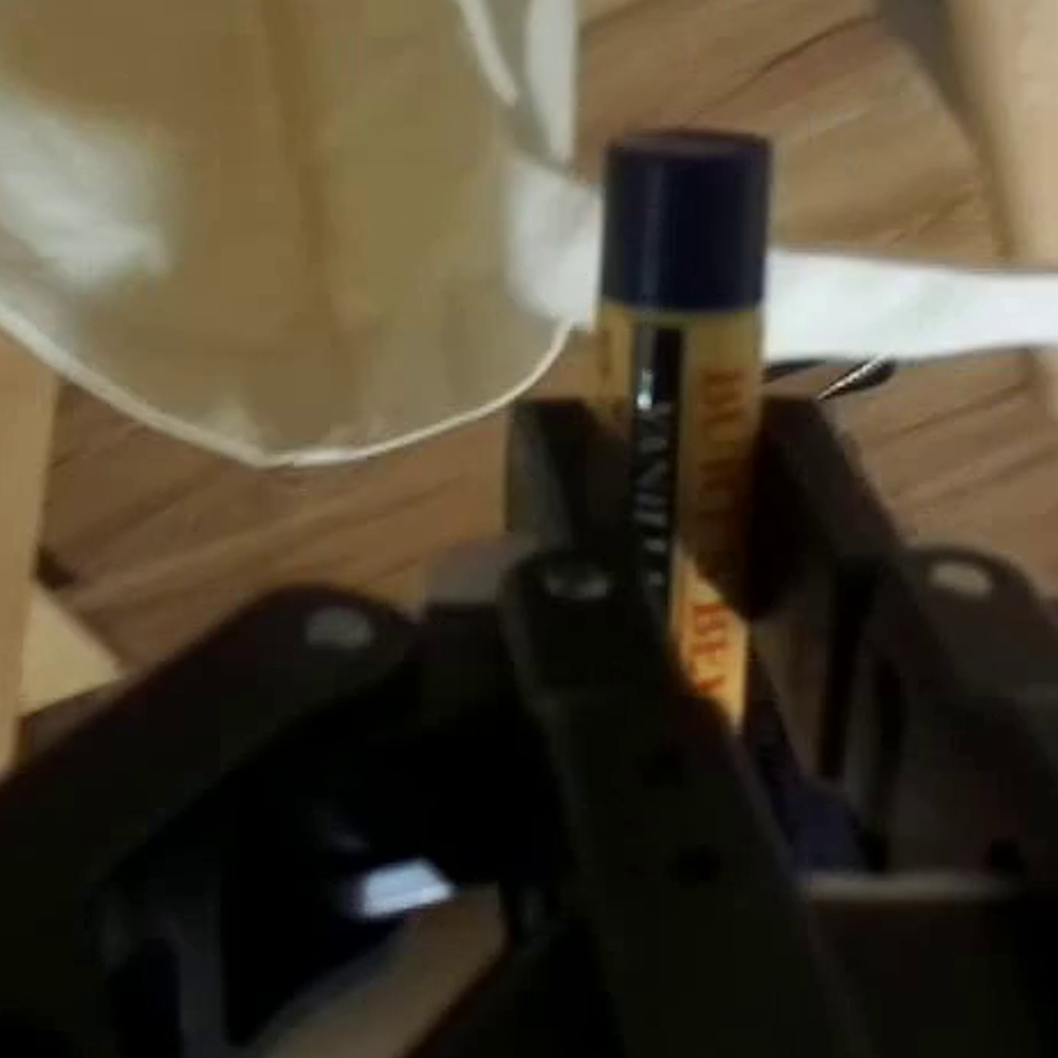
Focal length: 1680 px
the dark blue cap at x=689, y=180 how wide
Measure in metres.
0.015 m
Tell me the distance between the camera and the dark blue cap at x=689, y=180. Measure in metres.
0.158 m
